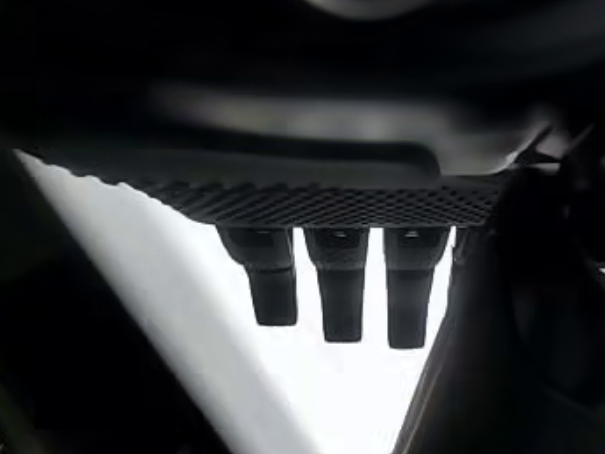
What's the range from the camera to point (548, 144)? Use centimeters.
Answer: About 5.9 cm.
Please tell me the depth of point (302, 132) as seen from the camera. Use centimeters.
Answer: Roughly 6.2 cm from the viewpoint.
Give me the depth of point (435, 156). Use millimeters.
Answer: About 63 mm from the camera.
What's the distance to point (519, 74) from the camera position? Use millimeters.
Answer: That's 55 mm.
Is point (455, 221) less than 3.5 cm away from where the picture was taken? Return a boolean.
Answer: false
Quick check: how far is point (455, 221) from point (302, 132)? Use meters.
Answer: approx 0.035 m
